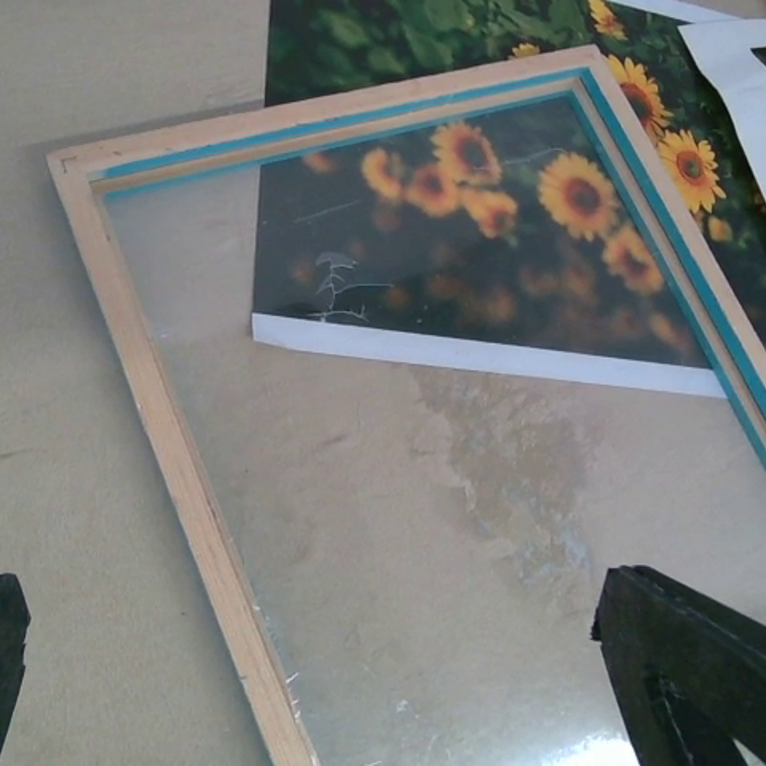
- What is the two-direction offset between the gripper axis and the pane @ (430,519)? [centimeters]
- 5.8 centimeters right, then 11.4 centimeters down
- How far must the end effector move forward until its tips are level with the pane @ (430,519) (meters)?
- 0.170 meters
